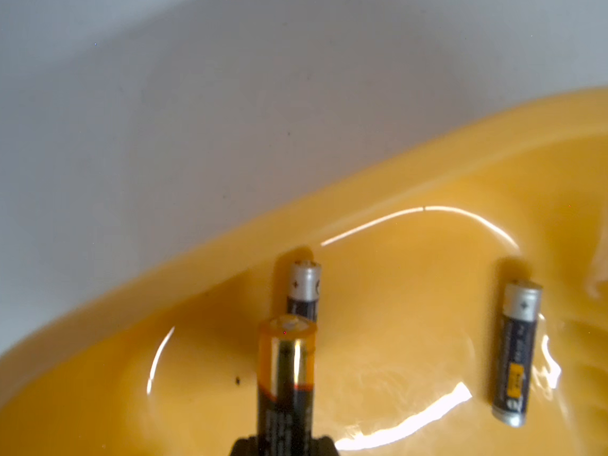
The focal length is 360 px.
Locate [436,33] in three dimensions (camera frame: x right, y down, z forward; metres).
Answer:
(0.038, -0.052, 0.109)

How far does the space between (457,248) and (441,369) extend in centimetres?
3.9

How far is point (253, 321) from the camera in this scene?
4.51 inches

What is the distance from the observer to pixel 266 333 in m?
0.078

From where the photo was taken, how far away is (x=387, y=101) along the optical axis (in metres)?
0.111

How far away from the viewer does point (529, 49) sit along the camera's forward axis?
0.110 meters

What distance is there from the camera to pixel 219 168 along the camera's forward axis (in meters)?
0.112

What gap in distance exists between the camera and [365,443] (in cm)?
12.2

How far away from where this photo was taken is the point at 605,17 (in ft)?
0.362

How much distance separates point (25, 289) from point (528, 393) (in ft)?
0.550

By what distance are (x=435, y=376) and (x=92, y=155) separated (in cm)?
13.0

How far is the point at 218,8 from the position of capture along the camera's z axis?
107 mm

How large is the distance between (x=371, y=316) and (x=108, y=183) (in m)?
0.093

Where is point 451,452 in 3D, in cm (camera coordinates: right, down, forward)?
(5.1, 7.3, 12.2)

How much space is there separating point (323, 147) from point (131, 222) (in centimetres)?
6.5

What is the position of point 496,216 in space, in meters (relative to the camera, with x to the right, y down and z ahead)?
(0.059, -0.003, 0.113)

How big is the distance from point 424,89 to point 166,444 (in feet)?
0.446

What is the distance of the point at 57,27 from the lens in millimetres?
106
